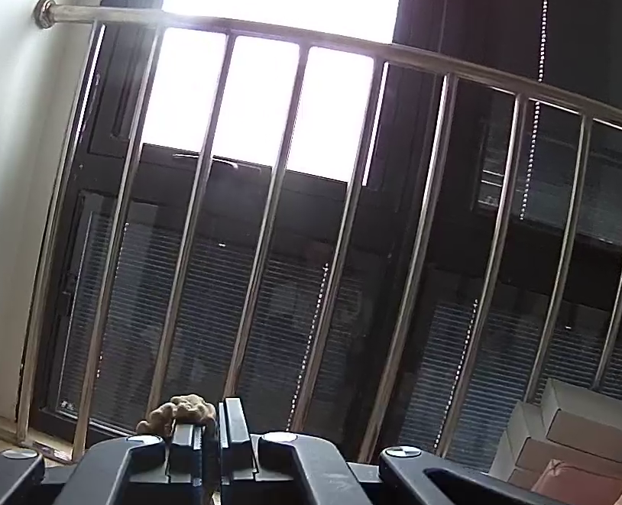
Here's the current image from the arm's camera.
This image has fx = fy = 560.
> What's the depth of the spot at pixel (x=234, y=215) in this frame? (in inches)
40 in
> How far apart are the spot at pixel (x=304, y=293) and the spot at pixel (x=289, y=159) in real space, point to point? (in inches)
9 in
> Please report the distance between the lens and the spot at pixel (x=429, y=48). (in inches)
42 in
